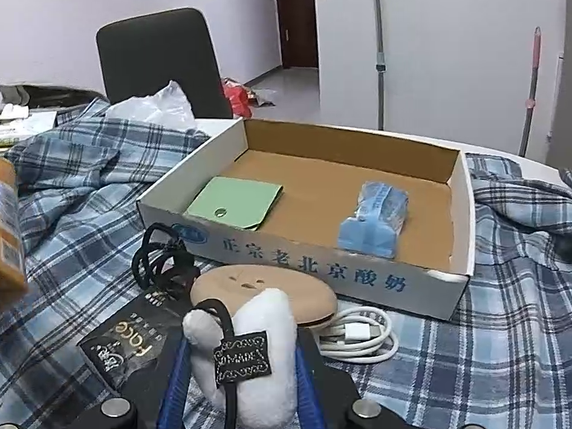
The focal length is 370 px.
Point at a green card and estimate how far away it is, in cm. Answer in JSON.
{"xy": [234, 201], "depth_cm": 32.1}
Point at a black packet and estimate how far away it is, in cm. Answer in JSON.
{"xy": [128, 353], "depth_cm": 18.9}
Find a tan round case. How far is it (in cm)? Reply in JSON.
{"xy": [302, 297], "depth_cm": 19.1}
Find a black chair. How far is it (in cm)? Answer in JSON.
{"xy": [158, 56], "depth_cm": 99.9}
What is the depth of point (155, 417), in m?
0.076
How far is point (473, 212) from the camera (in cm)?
22.4
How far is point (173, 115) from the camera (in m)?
0.471
